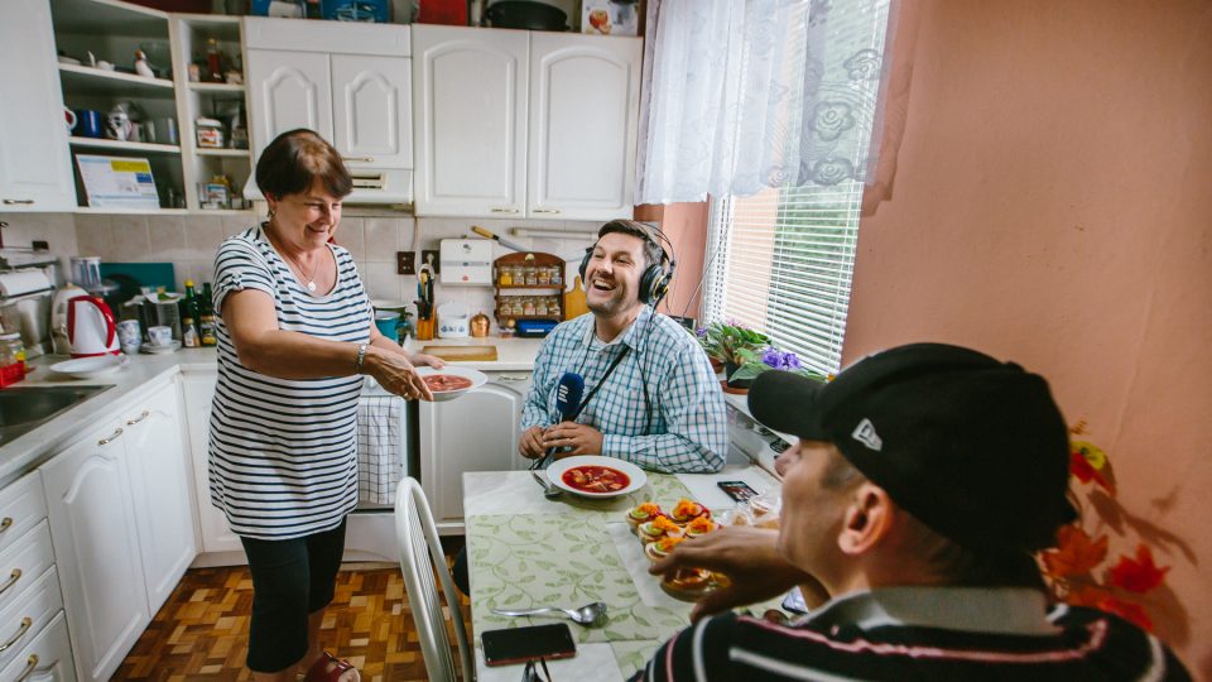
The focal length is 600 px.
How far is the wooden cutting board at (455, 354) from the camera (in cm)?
276.0
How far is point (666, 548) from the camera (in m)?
1.129
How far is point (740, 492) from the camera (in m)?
1.503
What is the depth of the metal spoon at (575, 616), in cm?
98.4
